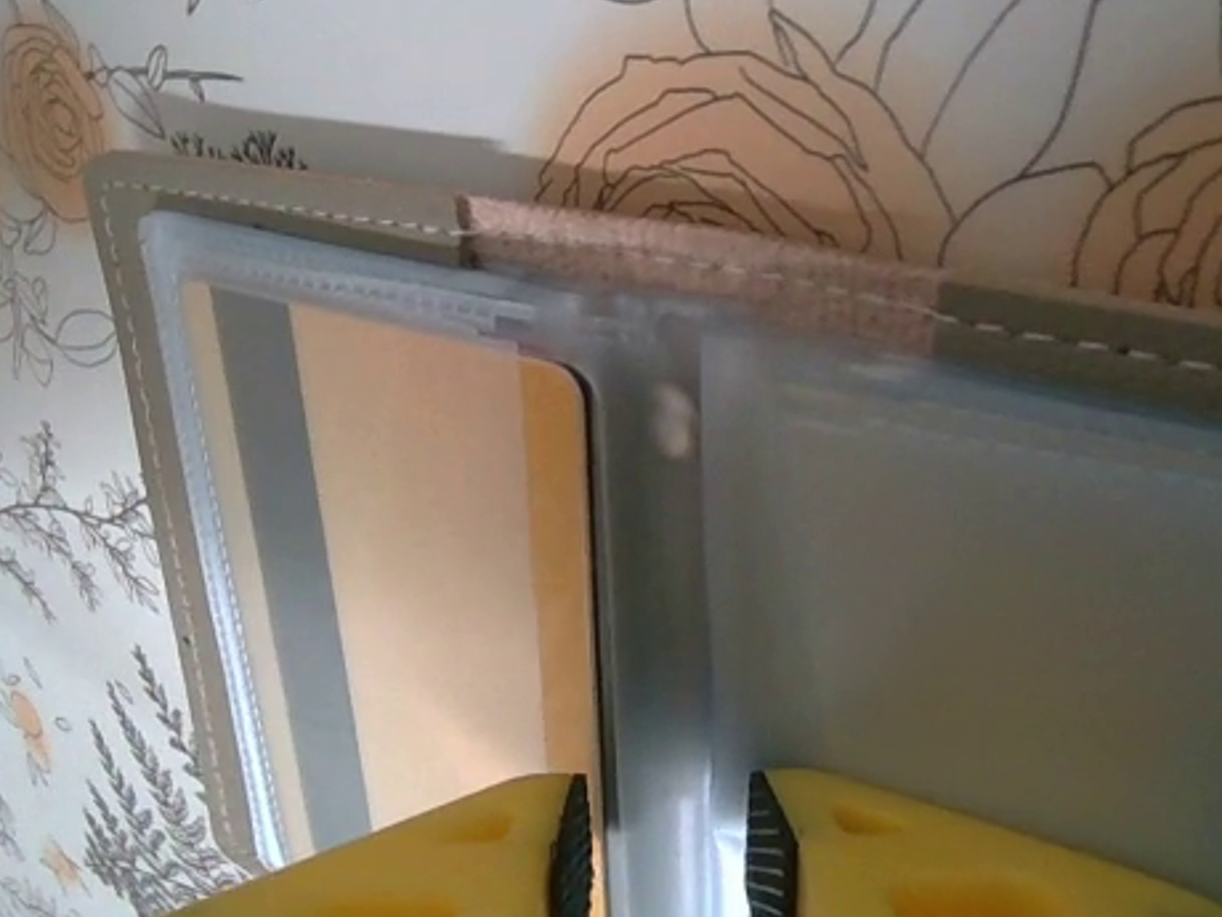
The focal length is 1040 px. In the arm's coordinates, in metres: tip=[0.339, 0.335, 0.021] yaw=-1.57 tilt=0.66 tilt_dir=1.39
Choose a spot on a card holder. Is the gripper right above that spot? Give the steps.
Card holder: pixel (1130, 583)
Spot straight below the gripper: (677, 817)
Offset right in the picture ≈ 0.035 m
Offset up in the picture ≈ 0.035 m
Picture right, in the arm's axes = (cos(yaw), sin(yaw)) = (cos(-1.57), sin(-1.57)) = (0.001, -1.000)
Picture up, in the arm's axes = (-sin(yaw), cos(yaw)) = (1.000, 0.001)
Move = offset right · picture right + offset up · picture up = 0.035 · (0.001, -1.000) + 0.035 · (1.000, 0.001) = (0.035, -0.035) m
Target = tip + move = (0.339, 0.335) + (0.035, -0.035) = (0.374, 0.300) m
Length of the move = √(0.035² + (-0.035)²) = 0.049 m
Lined up (within 0.02 m)? 0.049 ≥ 0.02, so no
